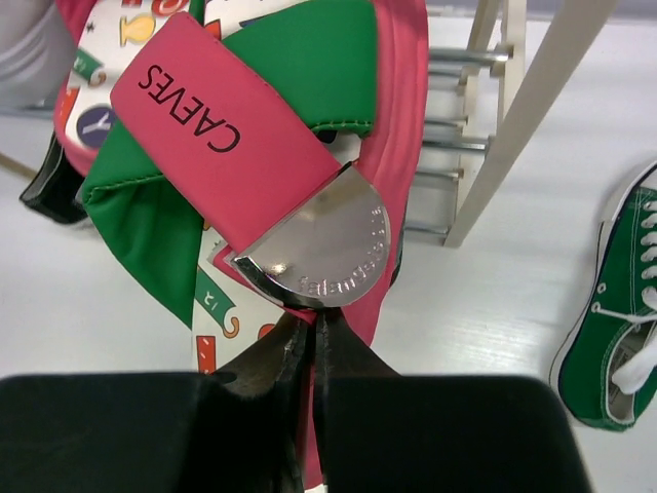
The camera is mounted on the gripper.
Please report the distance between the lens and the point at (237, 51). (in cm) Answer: 13.4 cm
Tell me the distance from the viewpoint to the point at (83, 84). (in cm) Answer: 22.1 cm
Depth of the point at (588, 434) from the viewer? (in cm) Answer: 34.1 cm
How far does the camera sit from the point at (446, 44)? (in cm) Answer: 45.7 cm
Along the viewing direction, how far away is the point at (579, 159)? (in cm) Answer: 40.4 cm
